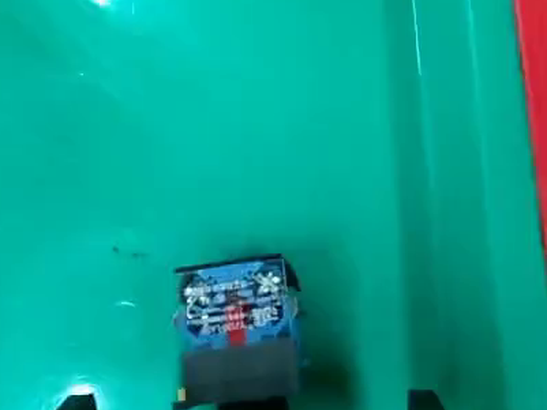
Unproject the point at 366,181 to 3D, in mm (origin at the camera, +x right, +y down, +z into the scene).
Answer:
(32, -8, 182)

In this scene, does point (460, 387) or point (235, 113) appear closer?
point (460, 387)

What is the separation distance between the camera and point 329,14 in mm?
196

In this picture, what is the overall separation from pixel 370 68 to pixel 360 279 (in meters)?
0.076

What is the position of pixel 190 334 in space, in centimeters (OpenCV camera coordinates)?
(-2.4, 3.8, 15.4)

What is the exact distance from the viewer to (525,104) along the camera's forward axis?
0.498 feet

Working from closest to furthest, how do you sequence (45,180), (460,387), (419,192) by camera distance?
(460,387), (419,192), (45,180)

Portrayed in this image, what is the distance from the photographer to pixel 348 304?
175 mm

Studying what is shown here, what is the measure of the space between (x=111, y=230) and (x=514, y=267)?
0.443 ft

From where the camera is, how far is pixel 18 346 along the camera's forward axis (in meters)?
0.189

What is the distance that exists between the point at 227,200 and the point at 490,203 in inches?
3.45

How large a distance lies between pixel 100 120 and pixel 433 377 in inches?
5.90

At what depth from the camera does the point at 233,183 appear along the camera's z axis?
189 mm

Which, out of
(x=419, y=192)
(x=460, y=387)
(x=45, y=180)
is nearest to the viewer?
(x=460, y=387)

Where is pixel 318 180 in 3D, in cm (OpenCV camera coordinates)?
(1.6, -0.9, 18.5)

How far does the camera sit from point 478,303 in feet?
0.499

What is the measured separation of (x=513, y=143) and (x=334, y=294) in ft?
0.239

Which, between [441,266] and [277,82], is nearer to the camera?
[441,266]

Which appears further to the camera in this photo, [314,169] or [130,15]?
[130,15]

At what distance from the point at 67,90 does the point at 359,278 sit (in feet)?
0.434

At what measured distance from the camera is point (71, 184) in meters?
0.199

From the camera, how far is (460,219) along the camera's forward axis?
0.161 metres

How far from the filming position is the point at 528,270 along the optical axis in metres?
0.143
